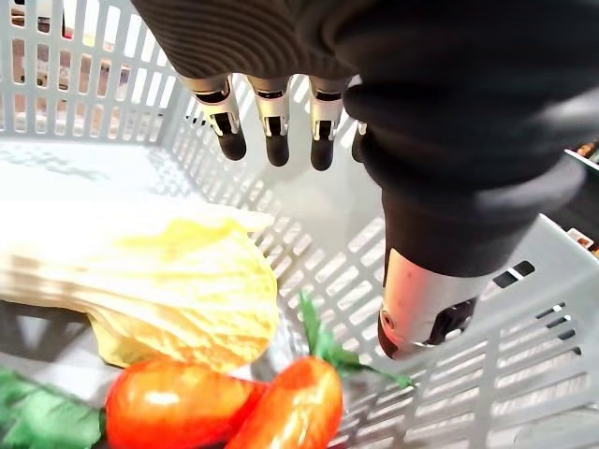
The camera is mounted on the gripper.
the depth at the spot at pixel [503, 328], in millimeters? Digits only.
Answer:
191
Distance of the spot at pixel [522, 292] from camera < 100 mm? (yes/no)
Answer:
No.
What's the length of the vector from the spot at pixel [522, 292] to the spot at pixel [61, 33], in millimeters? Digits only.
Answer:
390
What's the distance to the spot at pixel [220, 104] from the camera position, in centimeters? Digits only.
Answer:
14.7
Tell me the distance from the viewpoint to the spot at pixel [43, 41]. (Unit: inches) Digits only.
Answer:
8.6
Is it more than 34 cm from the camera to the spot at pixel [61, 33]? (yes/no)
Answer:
No.
